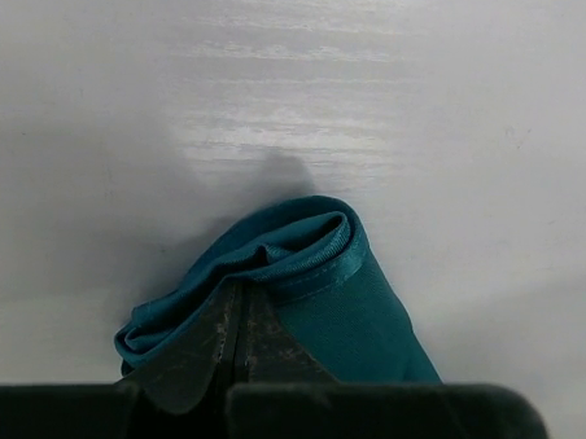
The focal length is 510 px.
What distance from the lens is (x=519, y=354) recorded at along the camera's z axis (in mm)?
258

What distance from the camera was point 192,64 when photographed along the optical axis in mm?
122

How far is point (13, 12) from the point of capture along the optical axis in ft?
0.335

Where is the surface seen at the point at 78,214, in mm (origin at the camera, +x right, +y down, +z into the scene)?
(-56, -1, 129)

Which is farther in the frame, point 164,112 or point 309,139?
point 309,139

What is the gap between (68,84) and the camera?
0.371 ft

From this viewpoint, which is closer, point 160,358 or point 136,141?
point 160,358

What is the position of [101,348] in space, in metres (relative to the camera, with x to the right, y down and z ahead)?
(-0.060, 0.041, 0.154)

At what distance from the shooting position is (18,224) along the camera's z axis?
12.4 cm

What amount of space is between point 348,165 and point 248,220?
1.36 inches

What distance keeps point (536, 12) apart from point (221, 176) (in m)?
0.105

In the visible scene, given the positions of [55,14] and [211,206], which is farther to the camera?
[211,206]

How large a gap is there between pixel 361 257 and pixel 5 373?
4.45 inches

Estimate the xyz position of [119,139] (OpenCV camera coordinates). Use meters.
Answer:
(-0.043, -0.020, 0.124)

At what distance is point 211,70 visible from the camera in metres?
0.125

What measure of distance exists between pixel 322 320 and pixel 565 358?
0.192 m

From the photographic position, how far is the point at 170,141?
0.425 ft

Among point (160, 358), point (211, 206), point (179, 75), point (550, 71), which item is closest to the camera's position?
point (160, 358)

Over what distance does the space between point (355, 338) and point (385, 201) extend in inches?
1.80

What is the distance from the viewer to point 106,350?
0.155m

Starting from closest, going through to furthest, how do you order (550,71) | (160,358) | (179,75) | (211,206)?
1. (160,358)
2. (179,75)
3. (211,206)
4. (550,71)

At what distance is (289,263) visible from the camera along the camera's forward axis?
0.145 m

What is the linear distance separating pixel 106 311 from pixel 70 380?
0.096 feet
